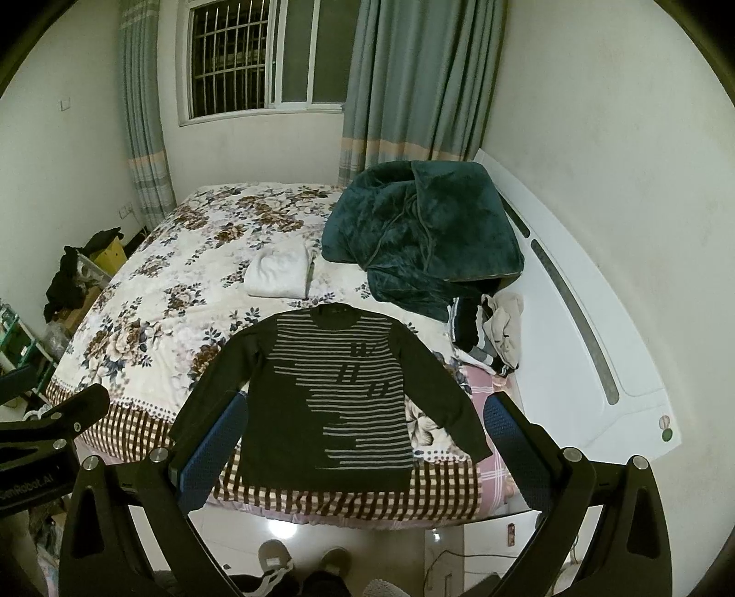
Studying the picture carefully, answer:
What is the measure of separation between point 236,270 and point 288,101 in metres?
1.490

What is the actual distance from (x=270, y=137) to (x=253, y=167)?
281 millimetres

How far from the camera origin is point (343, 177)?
1863 mm

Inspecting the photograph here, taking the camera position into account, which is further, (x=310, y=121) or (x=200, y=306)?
(x=310, y=121)

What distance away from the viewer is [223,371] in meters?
0.736

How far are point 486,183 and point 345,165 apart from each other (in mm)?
1026

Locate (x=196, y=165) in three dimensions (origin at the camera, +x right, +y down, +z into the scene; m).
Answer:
(-1.386, -1.197, 1.781)

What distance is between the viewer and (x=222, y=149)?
170.8 cm

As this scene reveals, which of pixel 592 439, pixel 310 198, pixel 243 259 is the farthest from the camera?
pixel 310 198

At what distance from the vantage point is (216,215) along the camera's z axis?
1328mm

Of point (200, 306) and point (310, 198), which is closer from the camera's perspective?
point (200, 306)

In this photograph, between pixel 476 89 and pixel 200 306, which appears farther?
pixel 476 89

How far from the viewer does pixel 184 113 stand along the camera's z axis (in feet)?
4.780

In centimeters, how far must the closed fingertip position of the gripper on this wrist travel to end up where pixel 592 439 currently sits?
103.7

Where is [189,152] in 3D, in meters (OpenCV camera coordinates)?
(-1.433, -1.291, 1.691)

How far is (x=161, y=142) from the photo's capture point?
1.469 meters

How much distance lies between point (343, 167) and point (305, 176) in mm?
295

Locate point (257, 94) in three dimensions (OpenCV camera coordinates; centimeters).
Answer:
(-82.5, -165.2, 156.3)

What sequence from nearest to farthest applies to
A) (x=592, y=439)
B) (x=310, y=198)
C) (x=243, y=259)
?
1. (x=592, y=439)
2. (x=243, y=259)
3. (x=310, y=198)

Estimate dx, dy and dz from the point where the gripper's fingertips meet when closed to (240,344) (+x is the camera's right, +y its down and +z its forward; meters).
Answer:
(-0.386, 0.063, 0.676)

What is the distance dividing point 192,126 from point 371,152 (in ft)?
4.750

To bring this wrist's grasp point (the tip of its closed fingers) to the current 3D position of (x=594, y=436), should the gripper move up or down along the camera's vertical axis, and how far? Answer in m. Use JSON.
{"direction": "down", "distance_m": 0.401}

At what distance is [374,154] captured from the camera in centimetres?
171.3

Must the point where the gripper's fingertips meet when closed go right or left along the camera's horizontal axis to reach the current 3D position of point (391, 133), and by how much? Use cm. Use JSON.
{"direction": "right", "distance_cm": 15.7}

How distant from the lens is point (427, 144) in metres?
1.599

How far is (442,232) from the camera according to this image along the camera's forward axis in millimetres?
1146

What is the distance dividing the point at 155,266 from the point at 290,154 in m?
1.255
